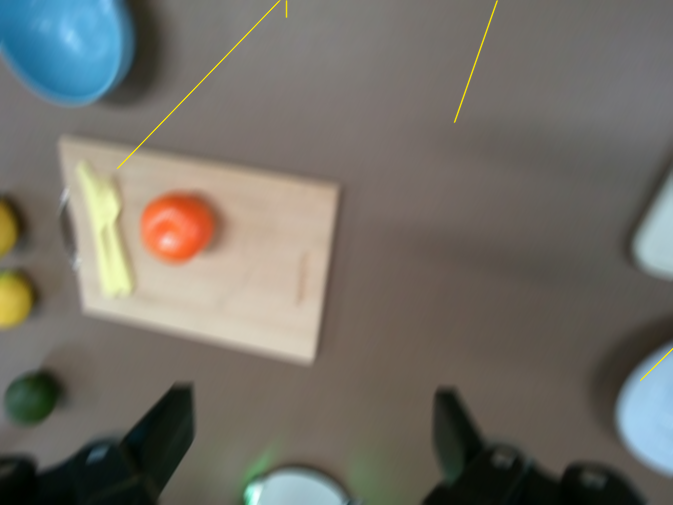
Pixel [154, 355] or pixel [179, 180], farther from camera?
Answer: It's pixel [154, 355].
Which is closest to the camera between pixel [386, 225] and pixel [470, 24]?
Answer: The closer one is pixel [470, 24].
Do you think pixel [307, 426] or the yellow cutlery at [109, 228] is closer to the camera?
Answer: That would be the yellow cutlery at [109, 228].
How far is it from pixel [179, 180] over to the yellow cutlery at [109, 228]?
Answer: About 0.116m.
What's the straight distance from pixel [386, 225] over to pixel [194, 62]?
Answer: Just about 0.269m.
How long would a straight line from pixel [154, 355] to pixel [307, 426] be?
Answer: roughly 0.250m
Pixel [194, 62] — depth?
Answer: 0.425m or so.
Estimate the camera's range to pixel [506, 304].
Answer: I'd say 0.477m.
